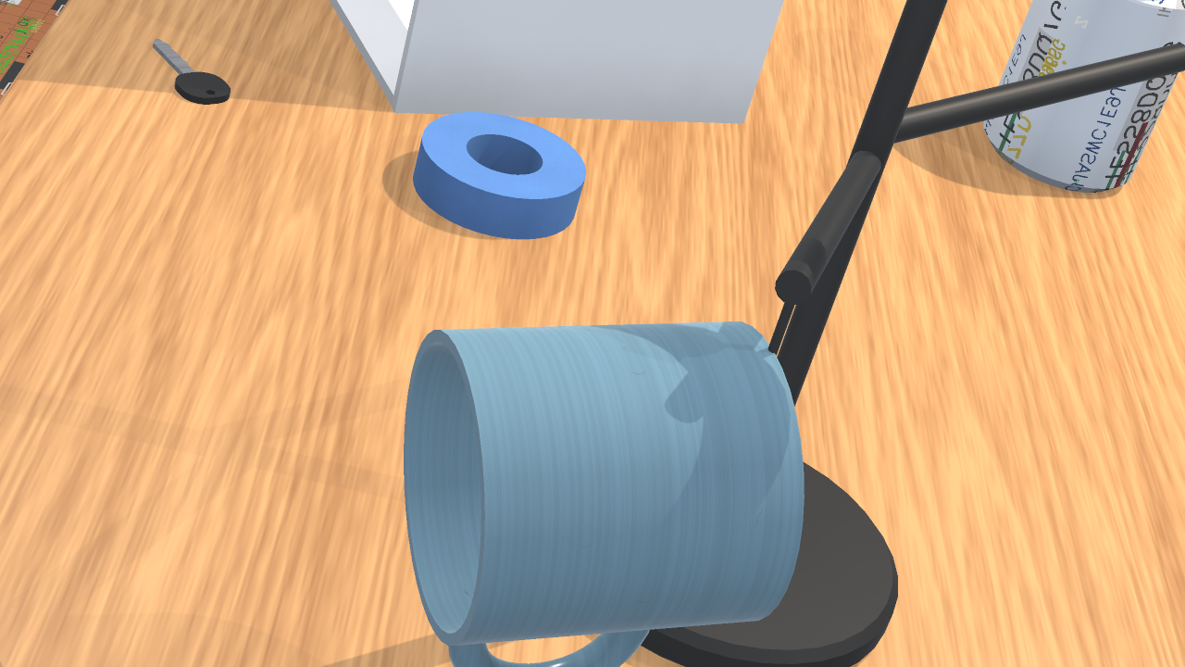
How far is the mug at column 598, row 484 away from the key at column 193, row 81 in inches? Use a full sentence.

The real-world distance between the mug at column 598, row 484 and the key at column 193, row 81 is approximately 17.1 in.

How far is the surface at column 1087, row 70 away from the surface at column 326, row 547 in inches? Use a full sentence.

The real-world distance between the surface at column 1087, row 70 and the surface at column 326, row 547 is approximately 10.8 in.

How far is the surface at column 1125, row 173 away from the surface at column 643, row 664 in inches? Use a full sentence.

The real-world distance between the surface at column 1125, row 173 and the surface at column 643, row 664 is approximately 18.4 in.

How far is the surface at column 130, row 449 away from the surface at column 574, row 473 in inches? Use a full sentence.

The real-world distance between the surface at column 130, row 449 and the surface at column 574, row 473 is approximately 8.9 in.

What's the z-distance of the surface at column 1087, row 70 from the camera in inches? Use a full sentence.

The depth at the surface at column 1087, row 70 is 23.7 in.

